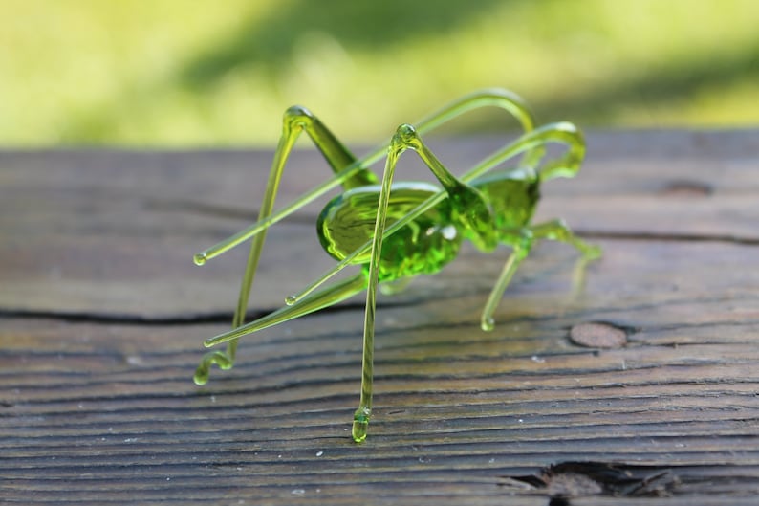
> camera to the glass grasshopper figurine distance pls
22.9 centimeters
